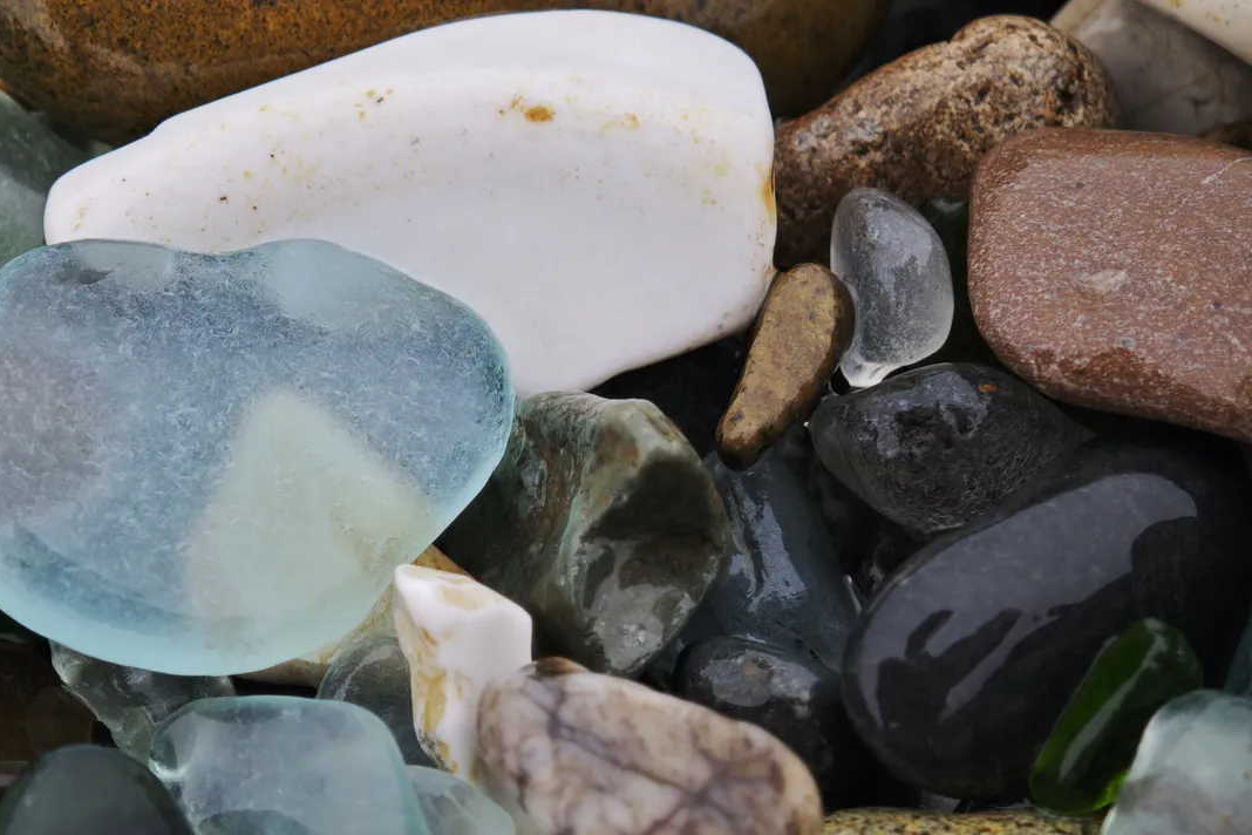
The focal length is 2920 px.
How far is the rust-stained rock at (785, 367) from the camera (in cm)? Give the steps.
Edge pixels: (821, 265), (739, 470)
Physical span ≈ 2.1 cm
Apparent span = √((821 - 739)² + (470 - 265)²) = 221 px
Depth = focal length × physical span / apparent span = 2920 × 2.1 / 221 = 27.7 cm
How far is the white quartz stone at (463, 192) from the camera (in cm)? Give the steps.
Edge pixels: (44, 206), (775, 206)
Physical span ≈ 7.5 cm
Apparent span = 775 - 44 = 731 px
Depth = focal length × physical span / apparent span = 2920 × 7.5 / 731 = 30.0 cm
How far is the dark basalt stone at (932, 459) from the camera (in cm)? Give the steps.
Edge pixels: (837, 479), (1058, 409)
Physical span ≈ 2.2 cm
Apparent span = √((1058 - 837)² + (479 - 409)²) = 232 px
Depth = focal length × physical span / apparent span = 2920 × 2.2 / 232 = 27.7 cm
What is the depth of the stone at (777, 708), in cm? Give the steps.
Edge pixels: (686, 647), (875, 789)
Physical span ≈ 2.2 cm
Apparent span = √((875 - 686)² + (789 - 647)²) = 236 px
Depth = focal length × physical span / apparent span = 2920 × 2.2 / 236 = 27.2 cm
